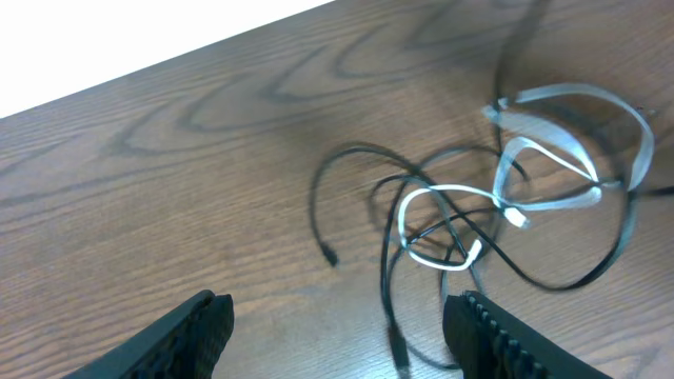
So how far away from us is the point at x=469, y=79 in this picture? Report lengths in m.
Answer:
0.433 metres
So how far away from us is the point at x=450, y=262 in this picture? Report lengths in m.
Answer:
0.374 metres
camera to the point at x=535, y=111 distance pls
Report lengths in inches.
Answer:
16.5 inches
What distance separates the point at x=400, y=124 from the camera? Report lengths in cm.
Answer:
41.9 centimetres
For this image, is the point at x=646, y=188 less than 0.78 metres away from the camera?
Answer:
yes
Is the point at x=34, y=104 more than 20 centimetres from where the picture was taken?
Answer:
yes
